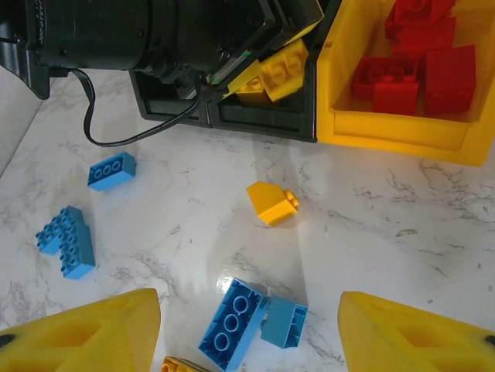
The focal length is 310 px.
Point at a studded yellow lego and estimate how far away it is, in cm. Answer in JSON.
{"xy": [282, 71], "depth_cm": 25.5}
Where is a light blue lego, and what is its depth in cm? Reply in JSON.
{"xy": [116, 170], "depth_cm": 39.0}
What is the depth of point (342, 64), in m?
0.246
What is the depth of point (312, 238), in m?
0.263
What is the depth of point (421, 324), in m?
0.070
